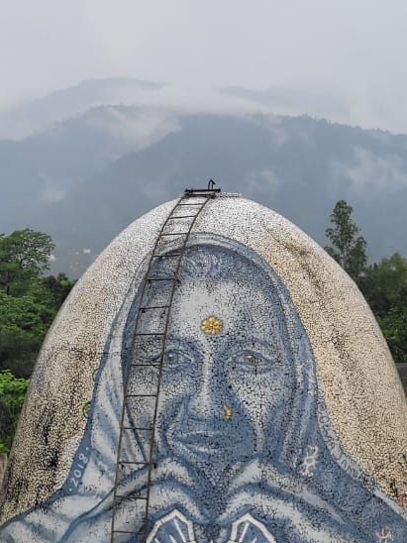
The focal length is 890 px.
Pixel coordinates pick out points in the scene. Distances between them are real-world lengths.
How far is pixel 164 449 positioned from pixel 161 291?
1917 mm

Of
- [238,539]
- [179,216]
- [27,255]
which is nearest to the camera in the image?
[238,539]

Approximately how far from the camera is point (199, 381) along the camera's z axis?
1048 cm

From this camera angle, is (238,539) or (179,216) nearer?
(238,539)

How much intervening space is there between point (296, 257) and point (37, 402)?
12.5 ft

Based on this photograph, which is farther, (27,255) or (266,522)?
(27,255)

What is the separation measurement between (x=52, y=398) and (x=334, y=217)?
1418 inches

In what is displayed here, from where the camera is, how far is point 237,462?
10.2m

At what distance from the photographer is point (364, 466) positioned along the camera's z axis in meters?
10.5

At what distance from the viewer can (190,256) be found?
1113 cm

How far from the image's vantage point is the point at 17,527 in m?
11.0

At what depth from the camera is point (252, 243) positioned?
11.2m

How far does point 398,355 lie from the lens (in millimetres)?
40122

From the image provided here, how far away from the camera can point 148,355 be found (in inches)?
419

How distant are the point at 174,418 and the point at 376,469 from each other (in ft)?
8.11

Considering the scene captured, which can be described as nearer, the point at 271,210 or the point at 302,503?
the point at 302,503

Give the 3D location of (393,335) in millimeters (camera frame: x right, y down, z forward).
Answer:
(8620, 2897, 40503)

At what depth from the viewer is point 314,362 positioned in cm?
1065

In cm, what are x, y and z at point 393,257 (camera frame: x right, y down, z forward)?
(1120, -84, 5249)

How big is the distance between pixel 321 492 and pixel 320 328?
77.0 inches

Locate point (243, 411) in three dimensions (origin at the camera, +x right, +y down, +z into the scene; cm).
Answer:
(46, 162, 1033)

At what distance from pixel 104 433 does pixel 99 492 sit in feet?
2.23

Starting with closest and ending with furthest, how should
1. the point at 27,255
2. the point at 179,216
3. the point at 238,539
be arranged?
the point at 238,539
the point at 179,216
the point at 27,255
